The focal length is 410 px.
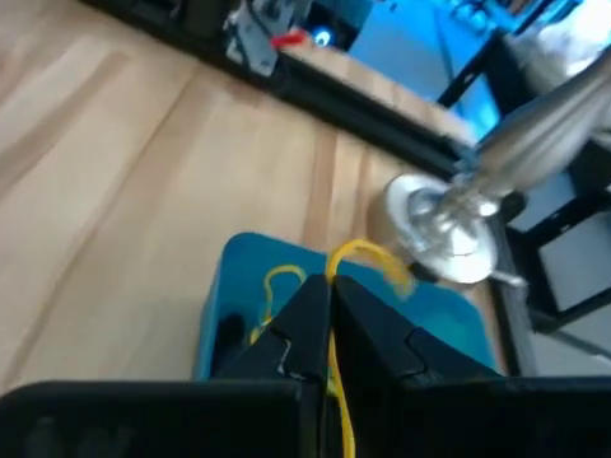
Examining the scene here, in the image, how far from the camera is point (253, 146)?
38.6 centimetres

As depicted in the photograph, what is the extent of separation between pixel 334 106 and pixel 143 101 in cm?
20.4

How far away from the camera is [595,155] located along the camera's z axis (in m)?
0.970

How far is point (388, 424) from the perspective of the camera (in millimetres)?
65

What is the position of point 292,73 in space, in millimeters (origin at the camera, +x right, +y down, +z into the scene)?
(-15, -172, 457)

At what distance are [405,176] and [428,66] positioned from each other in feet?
9.699

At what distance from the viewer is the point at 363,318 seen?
0.261ft

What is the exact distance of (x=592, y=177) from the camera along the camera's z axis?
1017 millimetres

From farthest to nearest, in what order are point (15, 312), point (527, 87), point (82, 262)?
point (527, 87), point (82, 262), point (15, 312)

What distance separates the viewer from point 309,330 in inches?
2.91

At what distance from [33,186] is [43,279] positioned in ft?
0.227

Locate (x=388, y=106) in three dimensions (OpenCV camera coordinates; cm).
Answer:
(10.2, -15.1, 51.0)

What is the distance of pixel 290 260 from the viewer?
0.834ft

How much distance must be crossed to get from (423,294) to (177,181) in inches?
7.93

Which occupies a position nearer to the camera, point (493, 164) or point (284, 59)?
point (493, 164)

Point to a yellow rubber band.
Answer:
(355,244)

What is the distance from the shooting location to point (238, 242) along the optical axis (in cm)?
23.4

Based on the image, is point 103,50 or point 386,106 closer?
point 103,50
